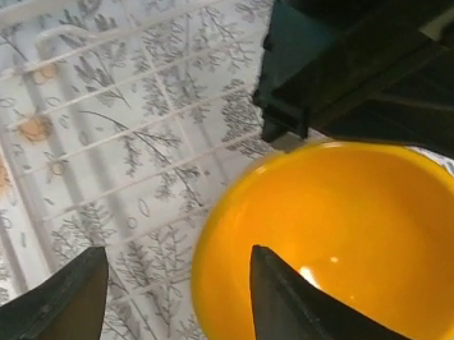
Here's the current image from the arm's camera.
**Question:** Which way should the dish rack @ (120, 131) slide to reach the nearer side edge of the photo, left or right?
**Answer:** Left.

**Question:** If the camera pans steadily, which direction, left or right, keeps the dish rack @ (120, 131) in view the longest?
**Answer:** Left.

